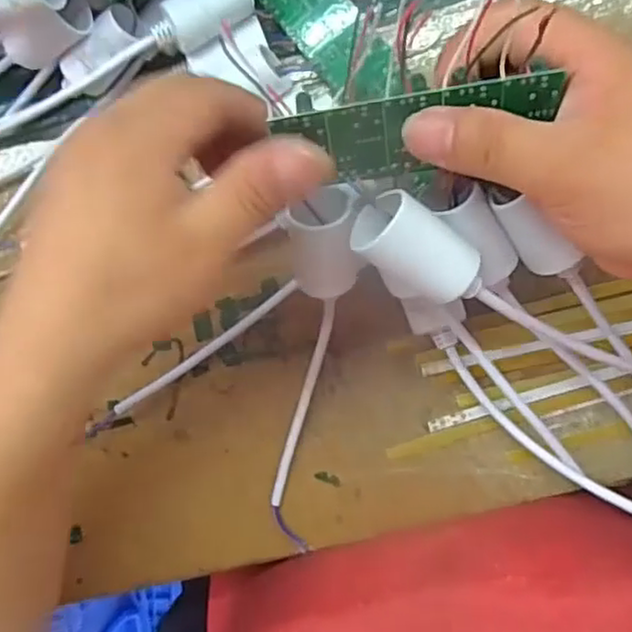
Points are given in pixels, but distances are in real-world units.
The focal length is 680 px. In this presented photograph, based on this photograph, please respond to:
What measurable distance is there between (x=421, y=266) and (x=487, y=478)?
0.16m

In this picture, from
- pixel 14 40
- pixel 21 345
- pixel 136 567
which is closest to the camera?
pixel 21 345

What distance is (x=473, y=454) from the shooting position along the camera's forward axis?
370mm

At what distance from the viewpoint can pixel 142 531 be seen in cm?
38.9

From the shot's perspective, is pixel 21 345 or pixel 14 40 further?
pixel 14 40

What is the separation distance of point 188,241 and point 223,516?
0.672 ft

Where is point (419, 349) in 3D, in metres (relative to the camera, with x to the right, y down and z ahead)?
(0.053, 0.015, 0.363)

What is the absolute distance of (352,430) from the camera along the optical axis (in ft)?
1.23

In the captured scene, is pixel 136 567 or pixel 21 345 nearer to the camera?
pixel 21 345

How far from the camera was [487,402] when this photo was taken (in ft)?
1.15

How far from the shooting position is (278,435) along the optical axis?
0.37 m

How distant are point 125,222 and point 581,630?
235mm

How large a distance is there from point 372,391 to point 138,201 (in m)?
0.19

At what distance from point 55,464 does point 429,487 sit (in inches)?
7.55

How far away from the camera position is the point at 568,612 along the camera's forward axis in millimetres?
293

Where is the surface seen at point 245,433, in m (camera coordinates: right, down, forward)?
(-0.040, 0.061, 0.378)

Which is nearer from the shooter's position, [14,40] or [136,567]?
[14,40]

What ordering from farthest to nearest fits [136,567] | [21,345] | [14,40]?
1. [136,567]
2. [14,40]
3. [21,345]

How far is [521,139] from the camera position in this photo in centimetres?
22.7

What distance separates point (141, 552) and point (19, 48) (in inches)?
11.10

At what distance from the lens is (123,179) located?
226 mm

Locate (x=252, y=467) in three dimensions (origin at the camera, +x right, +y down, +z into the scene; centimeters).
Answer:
(-3.6, 7.9, 37.8)

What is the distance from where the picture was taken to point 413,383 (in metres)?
0.37
